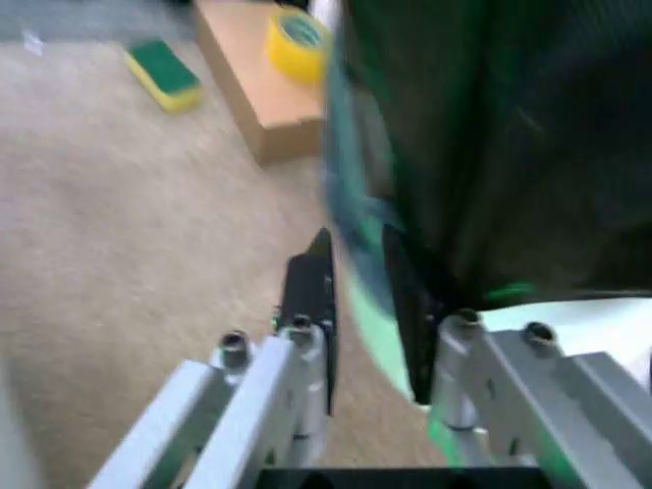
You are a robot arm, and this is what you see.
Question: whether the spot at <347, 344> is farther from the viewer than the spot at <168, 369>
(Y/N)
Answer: Y

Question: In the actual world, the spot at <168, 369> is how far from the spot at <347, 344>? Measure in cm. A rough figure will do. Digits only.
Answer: 21

